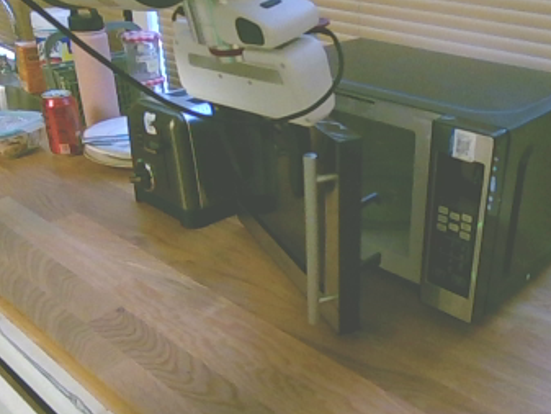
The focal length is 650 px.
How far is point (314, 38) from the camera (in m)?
0.58
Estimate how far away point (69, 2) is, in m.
0.55
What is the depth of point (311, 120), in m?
0.60
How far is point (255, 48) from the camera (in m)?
0.58
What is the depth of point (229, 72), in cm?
64.1
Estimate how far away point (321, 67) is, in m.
0.59
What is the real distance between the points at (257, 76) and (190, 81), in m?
0.12
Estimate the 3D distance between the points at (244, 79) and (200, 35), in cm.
5.9
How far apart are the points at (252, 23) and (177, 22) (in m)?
0.16
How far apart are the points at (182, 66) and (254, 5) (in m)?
0.15
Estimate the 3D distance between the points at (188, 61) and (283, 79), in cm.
14.0
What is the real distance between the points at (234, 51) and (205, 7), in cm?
4.9
